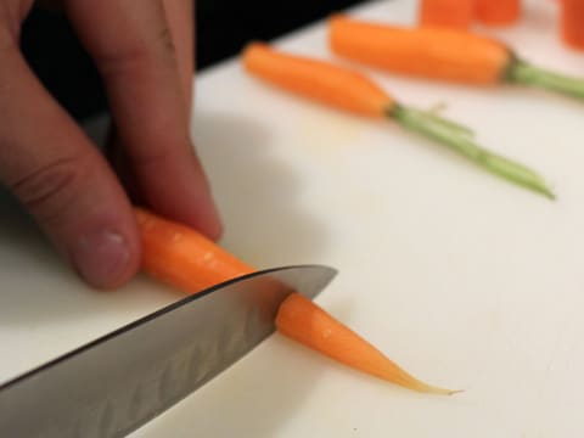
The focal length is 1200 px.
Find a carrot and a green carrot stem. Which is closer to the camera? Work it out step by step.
Carrot: pixel (291, 318), depth ≈ 30.2 cm
Green carrot stem: pixel (467, 147), depth ≈ 36.2 cm
Compare the depths: 30.2 < 36.2
Closer to the camera: carrot
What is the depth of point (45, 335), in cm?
30.8
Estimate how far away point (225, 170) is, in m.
0.370
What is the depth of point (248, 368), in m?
0.298
